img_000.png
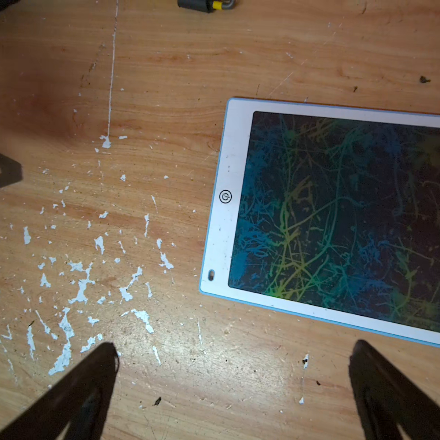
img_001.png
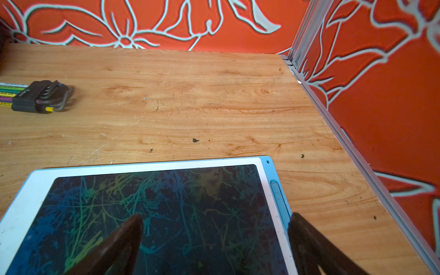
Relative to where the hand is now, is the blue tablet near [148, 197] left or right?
left

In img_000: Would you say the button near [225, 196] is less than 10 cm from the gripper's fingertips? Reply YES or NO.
NO

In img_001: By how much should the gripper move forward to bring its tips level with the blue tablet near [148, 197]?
roughly 6 cm

